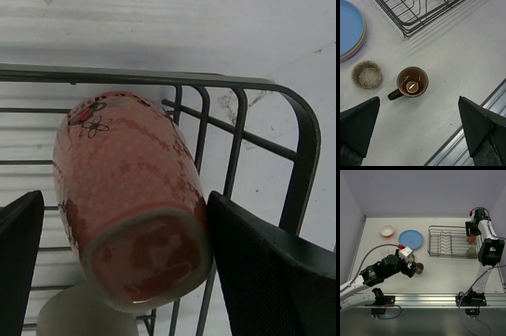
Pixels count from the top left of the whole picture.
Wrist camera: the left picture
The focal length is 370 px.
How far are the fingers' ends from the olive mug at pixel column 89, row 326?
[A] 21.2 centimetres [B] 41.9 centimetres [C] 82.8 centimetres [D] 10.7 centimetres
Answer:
[D] 10.7 centimetres
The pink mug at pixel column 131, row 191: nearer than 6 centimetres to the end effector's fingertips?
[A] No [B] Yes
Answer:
[B] Yes
